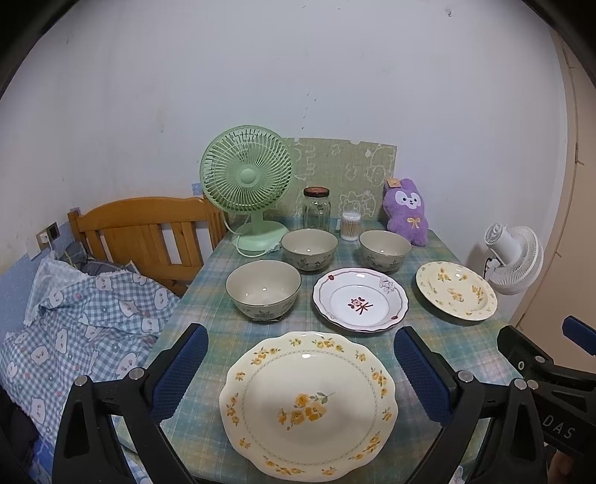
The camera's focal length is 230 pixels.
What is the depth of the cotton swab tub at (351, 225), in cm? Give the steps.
Physical size ≈ 8.6 cm
Opposite edges: (349, 241), (351, 211)
Size in the image = √((351 − 349)² + (241 − 211)²) = 30 px
Distance from the camera = focal length × physical size / size in the image = 230 × 8.6 / 30 = 65.9 cm
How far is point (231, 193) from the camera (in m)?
0.48
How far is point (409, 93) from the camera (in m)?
0.52
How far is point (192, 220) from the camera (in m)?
0.74
